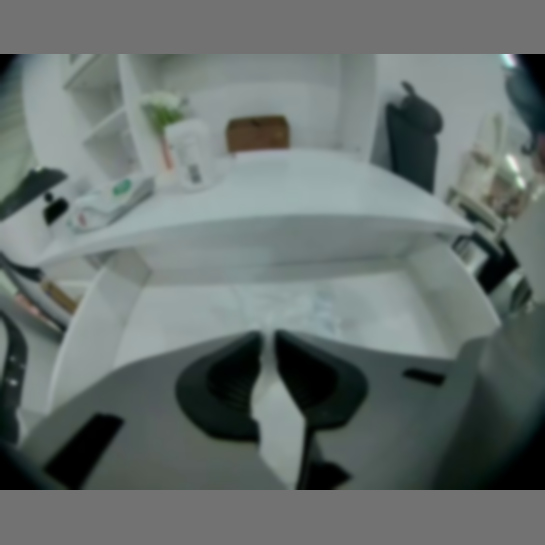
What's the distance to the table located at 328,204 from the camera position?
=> About 119 millimetres.
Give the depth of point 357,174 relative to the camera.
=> About 212 millimetres.
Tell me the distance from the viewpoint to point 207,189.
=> About 154 millimetres.
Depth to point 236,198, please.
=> About 131 millimetres.
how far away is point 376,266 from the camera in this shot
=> About 223 millimetres.
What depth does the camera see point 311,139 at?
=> About 452 millimetres.
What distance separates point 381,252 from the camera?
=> About 222 millimetres.
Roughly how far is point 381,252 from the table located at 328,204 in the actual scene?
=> About 177 millimetres.
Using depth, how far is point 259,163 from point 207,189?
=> About 150 millimetres.
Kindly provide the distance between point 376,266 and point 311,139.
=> About 579 millimetres.
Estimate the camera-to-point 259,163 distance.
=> About 240 millimetres.
